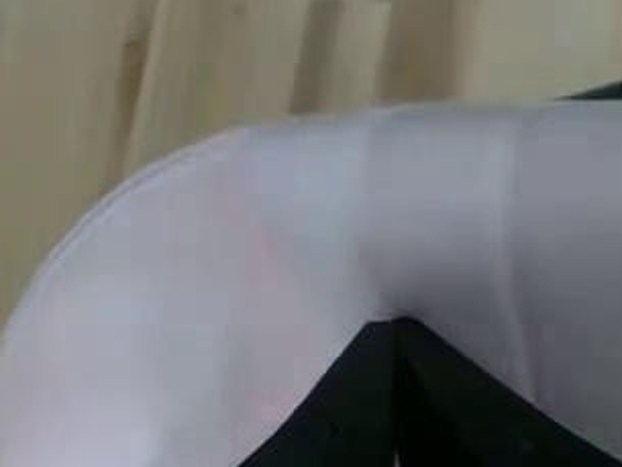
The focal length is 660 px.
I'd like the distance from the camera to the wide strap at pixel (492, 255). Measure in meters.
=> 0.112 m
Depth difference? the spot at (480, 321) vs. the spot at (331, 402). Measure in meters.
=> 0.039 m
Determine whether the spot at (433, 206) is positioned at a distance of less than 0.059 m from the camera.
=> no
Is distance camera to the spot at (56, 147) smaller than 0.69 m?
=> yes
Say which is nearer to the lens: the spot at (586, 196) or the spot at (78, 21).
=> the spot at (586, 196)
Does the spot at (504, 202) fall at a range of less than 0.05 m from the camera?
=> no
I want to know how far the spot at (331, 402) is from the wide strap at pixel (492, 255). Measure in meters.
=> 0.048 m
